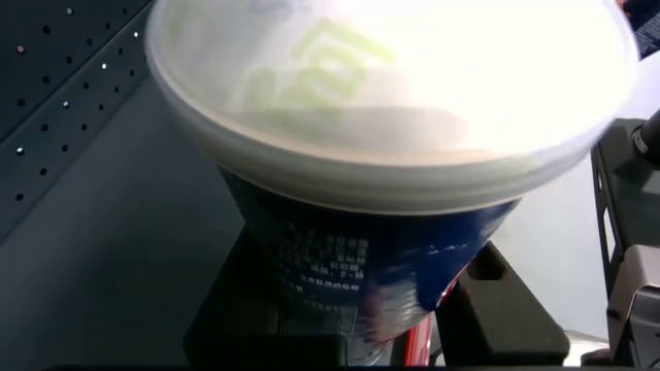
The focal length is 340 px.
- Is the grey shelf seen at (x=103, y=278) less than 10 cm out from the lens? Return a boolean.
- false
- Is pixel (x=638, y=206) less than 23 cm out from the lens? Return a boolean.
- false
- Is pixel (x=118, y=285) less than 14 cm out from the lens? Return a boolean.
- false
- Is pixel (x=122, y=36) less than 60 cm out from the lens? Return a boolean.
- true
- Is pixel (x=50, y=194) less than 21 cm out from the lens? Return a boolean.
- false
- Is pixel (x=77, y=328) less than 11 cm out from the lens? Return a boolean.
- false
